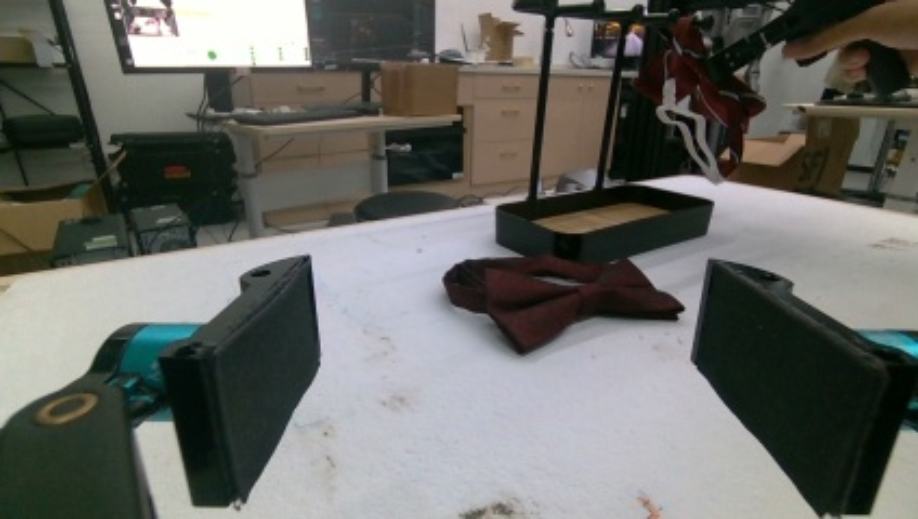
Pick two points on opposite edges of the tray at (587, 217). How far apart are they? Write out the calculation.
Physical size ~ 19.9 cm
Opposite edges: (496, 241), (710, 208)
Size in the image = sqrt((710 - 496)**2 + (241 - 208)**2) = 217 px
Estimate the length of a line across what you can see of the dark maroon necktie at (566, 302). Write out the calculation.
Physical size ~ 12.9 cm
Opposite edges: (465, 307), (675, 298)
Size in the image = sqrt((675 - 465)**2 + (307 - 298)**2) = 210 px
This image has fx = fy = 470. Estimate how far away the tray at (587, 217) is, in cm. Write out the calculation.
Distance = focal length * physical size / size in the image = 470 * 19.9 / 217 = 43.1 cm
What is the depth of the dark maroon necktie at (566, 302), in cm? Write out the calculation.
Distance = focal length * physical size / size in the image = 470 * 12.9 / 210 = 28.9 cm
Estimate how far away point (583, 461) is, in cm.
17.8
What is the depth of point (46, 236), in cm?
178.5
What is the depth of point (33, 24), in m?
2.247
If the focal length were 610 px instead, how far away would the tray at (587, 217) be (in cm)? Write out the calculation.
Distance = focal length * physical size / size in the image = 610 * 19.9 / 217 = 55.9 cm
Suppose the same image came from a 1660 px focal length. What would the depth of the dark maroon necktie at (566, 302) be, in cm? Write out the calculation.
Distance = focal length * physical size / size in the image = 1660 * 12.9 / 210 = 102.0 cm
